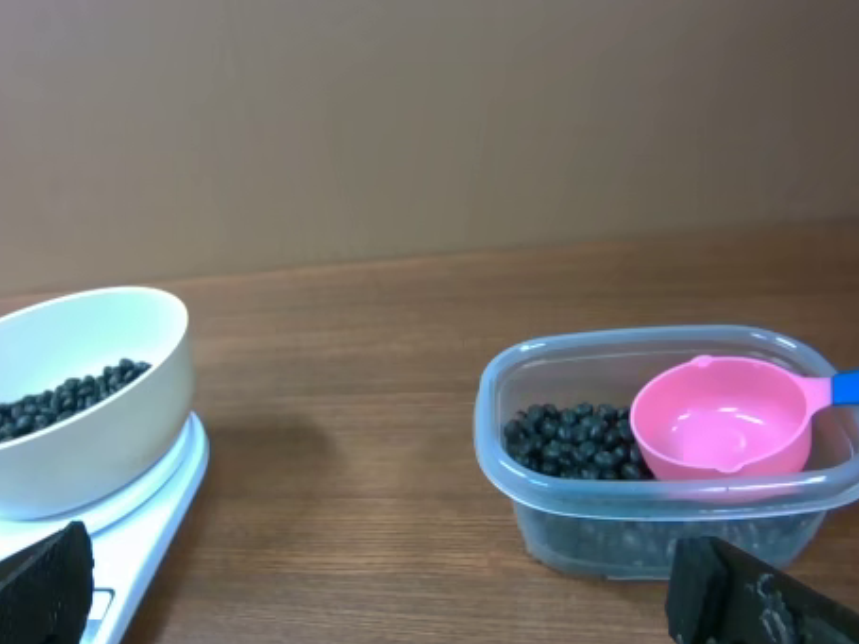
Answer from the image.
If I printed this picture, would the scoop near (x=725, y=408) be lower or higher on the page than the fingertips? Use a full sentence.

The scoop near (x=725, y=408) is higher in the picture.

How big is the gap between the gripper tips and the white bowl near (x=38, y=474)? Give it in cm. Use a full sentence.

The distance separating the white bowl near (x=38, y=474) from the fingertips is 25.1 cm.

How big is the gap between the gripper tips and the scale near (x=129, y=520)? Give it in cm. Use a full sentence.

The distance separating the scale near (x=129, y=520) from the fingertips is 28.0 cm.

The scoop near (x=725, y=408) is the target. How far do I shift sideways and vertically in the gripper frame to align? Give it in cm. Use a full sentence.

The alignment correction needed for the scoop near (x=725, y=408) in the gripper's own frame is 16.2 cm right and 8.3 cm down.

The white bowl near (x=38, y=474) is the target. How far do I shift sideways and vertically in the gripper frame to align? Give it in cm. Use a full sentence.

Aligning the claw with the white bowl near (x=38, y=474) in gripper coordinates takes 16.5 cm left and 10.4 cm down.

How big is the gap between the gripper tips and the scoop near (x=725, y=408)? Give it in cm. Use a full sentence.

The distance separating the scoop near (x=725, y=408) from the fingertips is 25.9 cm.

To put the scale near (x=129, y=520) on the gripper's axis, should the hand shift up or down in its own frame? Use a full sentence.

To aim directly at the scale near (x=129, y=520), the end effector must shift, in its own frame, down.

